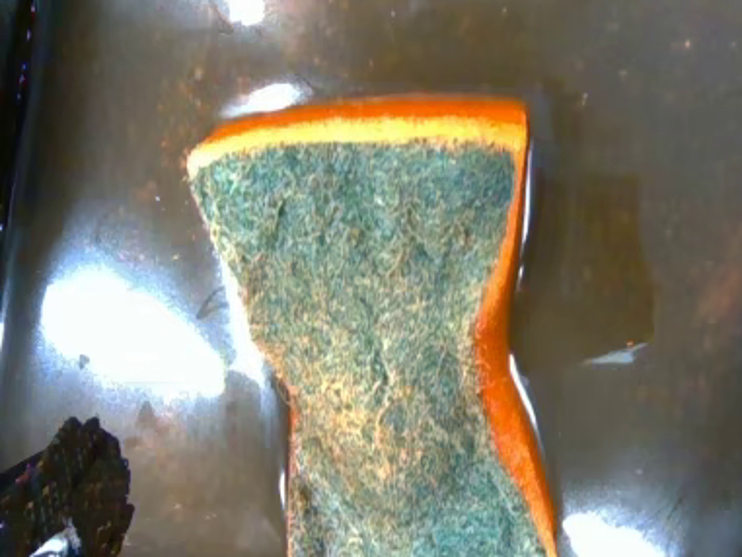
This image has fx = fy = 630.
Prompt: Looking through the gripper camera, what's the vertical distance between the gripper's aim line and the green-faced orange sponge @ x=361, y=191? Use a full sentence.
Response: Viewed through the wrist-mounted camera, the green-faced orange sponge @ x=361, y=191 is displaced vertically from the gripper's boresight by 3.5 cm up.

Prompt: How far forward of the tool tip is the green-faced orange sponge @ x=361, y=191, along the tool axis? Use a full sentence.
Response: The axial distance from the jaws to the green-faced orange sponge @ x=361, y=191 is 2.2 cm.

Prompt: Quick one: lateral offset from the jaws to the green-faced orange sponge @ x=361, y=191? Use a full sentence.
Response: With respect to the gripper tips, the lateral displacement of the green-faced orange sponge @ x=361, y=191 is 1.2 cm to the left.

